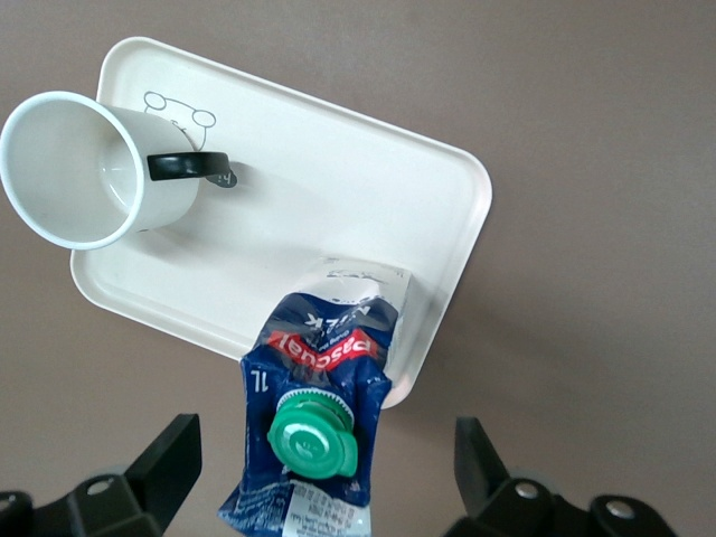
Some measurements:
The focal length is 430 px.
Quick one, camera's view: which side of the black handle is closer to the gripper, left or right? Right
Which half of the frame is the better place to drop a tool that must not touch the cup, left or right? Right
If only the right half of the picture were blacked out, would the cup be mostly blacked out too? No
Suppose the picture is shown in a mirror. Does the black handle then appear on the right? Yes
